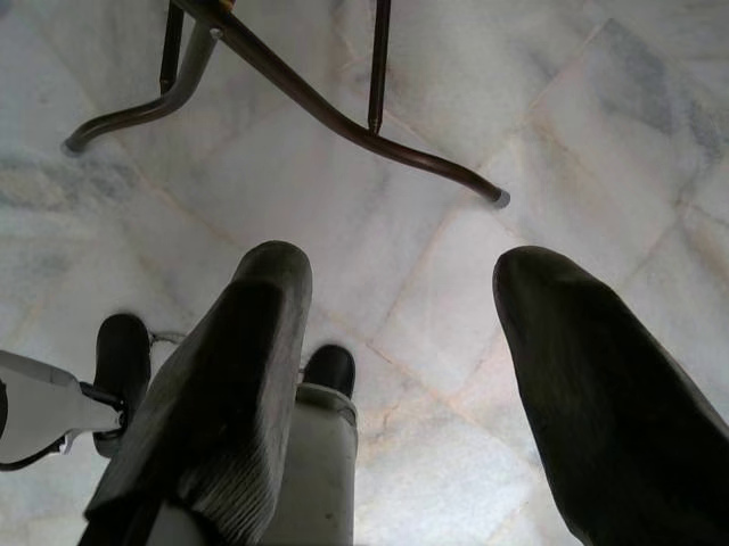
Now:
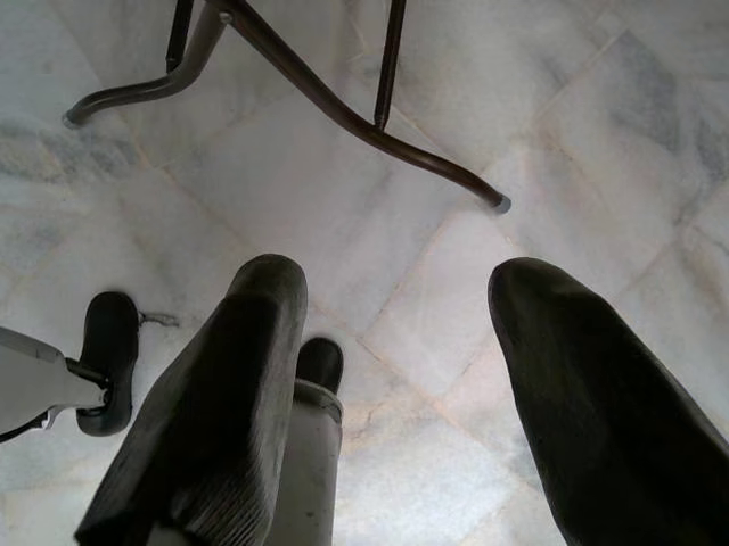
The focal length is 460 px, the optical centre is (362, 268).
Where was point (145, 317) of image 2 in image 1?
[155, 337]
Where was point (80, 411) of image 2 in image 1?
[97, 434]
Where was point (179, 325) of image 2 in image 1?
hidden
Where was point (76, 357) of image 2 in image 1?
[90, 381]
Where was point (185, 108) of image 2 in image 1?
[181, 128]
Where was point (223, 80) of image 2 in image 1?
[217, 97]
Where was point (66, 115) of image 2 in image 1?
[65, 144]
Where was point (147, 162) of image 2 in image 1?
[147, 183]
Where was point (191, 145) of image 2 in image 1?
[190, 163]
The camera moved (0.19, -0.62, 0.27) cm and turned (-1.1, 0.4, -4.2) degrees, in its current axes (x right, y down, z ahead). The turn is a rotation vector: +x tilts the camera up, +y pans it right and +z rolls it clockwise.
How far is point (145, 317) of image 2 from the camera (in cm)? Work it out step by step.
Match in image 1: (155, 337)
Lens distortion: small
With the camera's turn undone = (155, 337) rotated by (1.1, -0.4, 4.2) degrees = (147, 313)
Shift in y = 313 - 317 = -4 px, too small to triangulate
Estimated depth: about 64.9 cm
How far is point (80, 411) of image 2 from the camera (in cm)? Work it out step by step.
Match in image 1: (97, 434)
Lens distortion: small
With the camera's turn undone = (97, 434) rotated by (1.1, -0.4, 4.2) degrees = (83, 405)
Shift in y = 405 - 411 = -6 px, too small to triangulate
Estimated depth: about 60.5 cm
